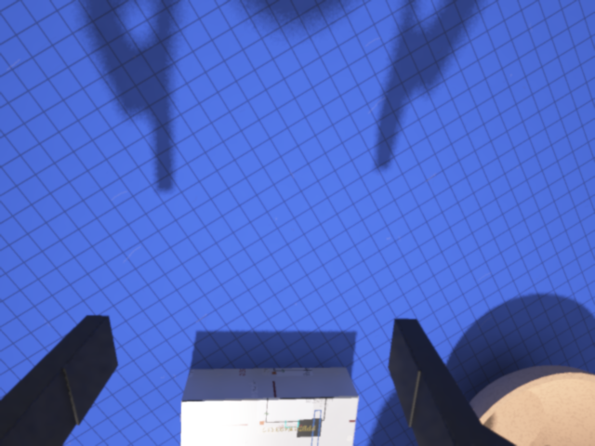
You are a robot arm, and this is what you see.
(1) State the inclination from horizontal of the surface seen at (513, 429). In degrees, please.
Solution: 0 degrees
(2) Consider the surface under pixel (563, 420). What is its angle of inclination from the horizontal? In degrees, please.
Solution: 33 degrees
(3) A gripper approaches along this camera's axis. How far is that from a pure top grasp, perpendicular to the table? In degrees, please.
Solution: 14 degrees
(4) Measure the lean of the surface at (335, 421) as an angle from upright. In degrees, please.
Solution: 90 degrees
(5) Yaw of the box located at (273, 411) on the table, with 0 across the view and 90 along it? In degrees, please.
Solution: 4 degrees
